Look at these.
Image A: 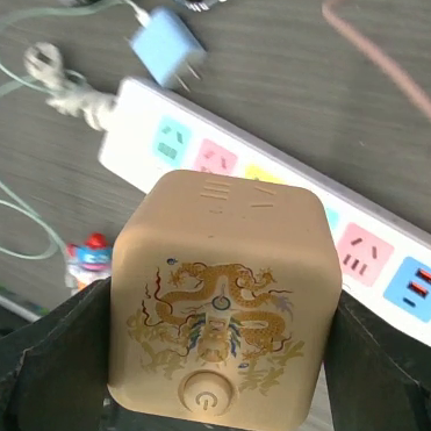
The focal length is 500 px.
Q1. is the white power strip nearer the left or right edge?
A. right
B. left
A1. A.

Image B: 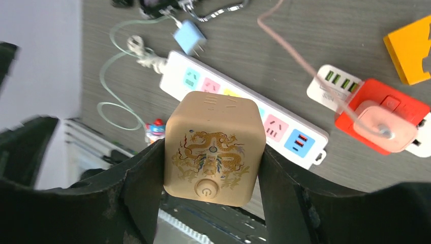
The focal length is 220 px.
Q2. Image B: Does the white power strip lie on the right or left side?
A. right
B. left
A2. A.

